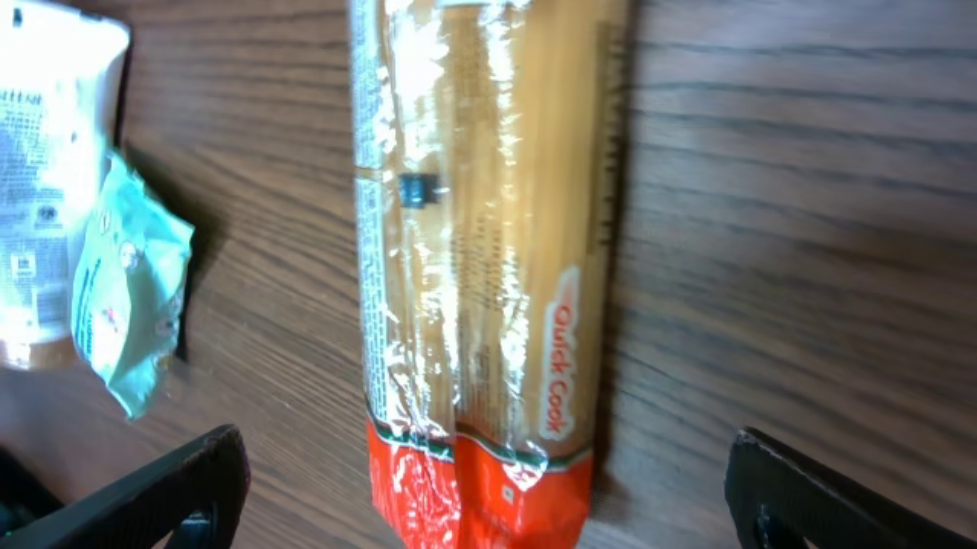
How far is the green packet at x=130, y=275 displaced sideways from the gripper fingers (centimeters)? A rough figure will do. Something like 16 centimeters to the left.
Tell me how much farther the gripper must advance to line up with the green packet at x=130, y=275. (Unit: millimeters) 132 millimeters or so.
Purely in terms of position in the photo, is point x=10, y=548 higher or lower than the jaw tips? Point x=10, y=548 is lower in the photo.
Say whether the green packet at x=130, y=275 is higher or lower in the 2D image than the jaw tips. The green packet at x=130, y=275 is higher in the 2D image.
